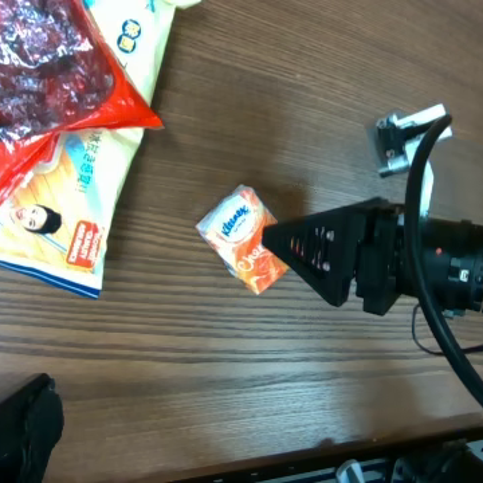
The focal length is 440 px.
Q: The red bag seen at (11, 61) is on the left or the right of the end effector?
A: left
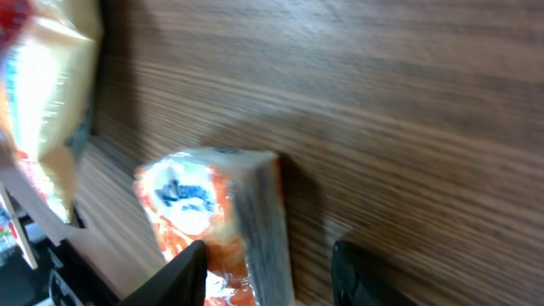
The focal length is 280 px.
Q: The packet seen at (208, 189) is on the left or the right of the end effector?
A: left
